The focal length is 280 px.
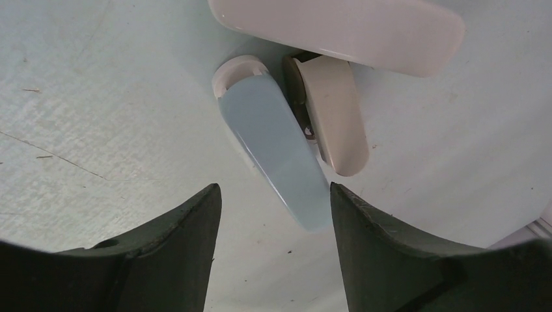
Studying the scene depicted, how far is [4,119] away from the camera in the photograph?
12.2 centimetres

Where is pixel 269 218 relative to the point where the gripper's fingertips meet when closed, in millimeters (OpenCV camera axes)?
(-6, 36, 94)

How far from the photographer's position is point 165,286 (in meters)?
0.077

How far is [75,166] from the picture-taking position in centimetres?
14.8

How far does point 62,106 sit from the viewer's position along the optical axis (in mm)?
126

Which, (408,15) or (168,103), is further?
(168,103)

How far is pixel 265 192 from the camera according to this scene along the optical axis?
0.217 metres

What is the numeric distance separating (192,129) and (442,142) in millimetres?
221

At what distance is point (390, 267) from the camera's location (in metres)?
0.070

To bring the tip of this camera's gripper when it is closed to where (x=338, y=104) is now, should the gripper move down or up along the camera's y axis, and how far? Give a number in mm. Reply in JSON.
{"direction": "up", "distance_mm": 42}

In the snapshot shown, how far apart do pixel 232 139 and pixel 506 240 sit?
75.2 cm

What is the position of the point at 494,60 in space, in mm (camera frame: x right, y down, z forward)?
(159, -71, 203)

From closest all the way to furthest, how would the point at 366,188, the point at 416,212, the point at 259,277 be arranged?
the point at 366,188, the point at 259,277, the point at 416,212

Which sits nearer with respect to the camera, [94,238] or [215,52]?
[215,52]

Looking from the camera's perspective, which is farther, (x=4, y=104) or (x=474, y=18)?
(x=474, y=18)

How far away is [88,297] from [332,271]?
0.374m

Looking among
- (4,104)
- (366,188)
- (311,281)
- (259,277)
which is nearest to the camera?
(4,104)

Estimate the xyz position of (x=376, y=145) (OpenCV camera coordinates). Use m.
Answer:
(0.080, -0.009, 0.225)

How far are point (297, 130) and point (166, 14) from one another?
0.241 ft

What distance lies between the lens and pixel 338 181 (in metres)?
0.242

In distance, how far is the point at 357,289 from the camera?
0.326 feet

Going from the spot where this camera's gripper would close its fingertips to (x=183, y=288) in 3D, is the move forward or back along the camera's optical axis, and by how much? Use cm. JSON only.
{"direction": "back", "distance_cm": 5.9}

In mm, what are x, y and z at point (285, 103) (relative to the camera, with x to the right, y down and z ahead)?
(3, -23, 121)

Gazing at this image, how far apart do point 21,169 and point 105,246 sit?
109 millimetres

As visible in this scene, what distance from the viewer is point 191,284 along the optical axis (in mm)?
98

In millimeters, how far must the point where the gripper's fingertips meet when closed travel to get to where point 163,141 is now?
68

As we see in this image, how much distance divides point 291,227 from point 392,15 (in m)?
0.206
